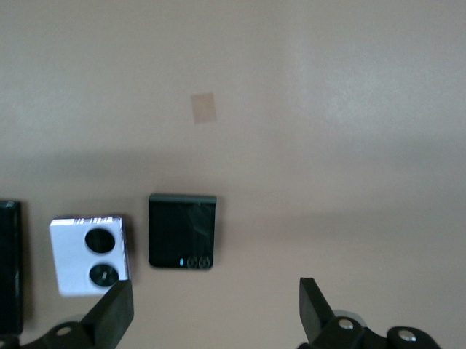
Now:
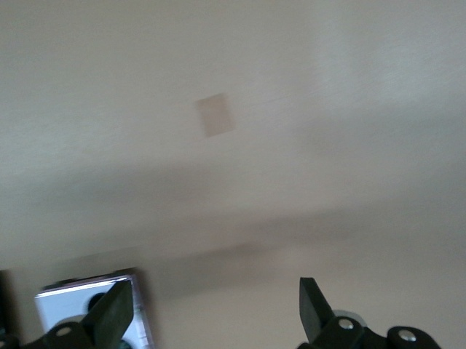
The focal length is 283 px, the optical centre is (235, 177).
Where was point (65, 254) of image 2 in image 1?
[73, 195]
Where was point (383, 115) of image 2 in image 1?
[327, 128]
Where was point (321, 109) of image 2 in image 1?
[282, 116]
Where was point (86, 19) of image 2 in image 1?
[117, 20]
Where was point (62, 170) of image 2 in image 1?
[81, 130]
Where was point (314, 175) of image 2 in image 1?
[270, 164]
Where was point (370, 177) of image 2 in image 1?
[311, 172]
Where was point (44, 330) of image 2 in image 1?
[48, 251]
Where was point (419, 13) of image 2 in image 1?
[362, 59]
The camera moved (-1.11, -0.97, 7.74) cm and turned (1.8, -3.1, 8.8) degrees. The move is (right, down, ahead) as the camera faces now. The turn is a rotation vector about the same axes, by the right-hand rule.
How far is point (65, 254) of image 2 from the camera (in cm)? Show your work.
Same point in image 1: (73, 195)
Lens distortion: small
Without the rotation = (73, 195) rotated by (-1.8, 3.1, -8.8) degrees = (97, 226)
Disparity in x = 97 − 65 = 32 px
Pixels from centre = 97 − 235 = -138 px
Depth = (focal length × move right − pixels from centre × move ahead) / disparity = (283 × (-1.11) − (-138) × 7.74) / 32 = (-314.13 − (-1068.12)) / 32 = 753.99 / 32 = 23.6 cm
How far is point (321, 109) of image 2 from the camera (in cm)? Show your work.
Same point in image 1: (282, 116)
Lens distortion: small
Without the rotation = (282, 116) rotated by (-1.8, 3.1, -8.8) degrees = (288, 117)
Disparity in x = 288 − 321 = -33 px
Pixels from centre = 288 − 235 = 53 px
Depth = (focal length × move right − pixels from centre × move ahead) / disparity = (283 × (-1.11) − 53 × 7.74) / (-33) = (-314.13 − 410.22) / (-33) = -724.35 / (-33) = 21.9 cm
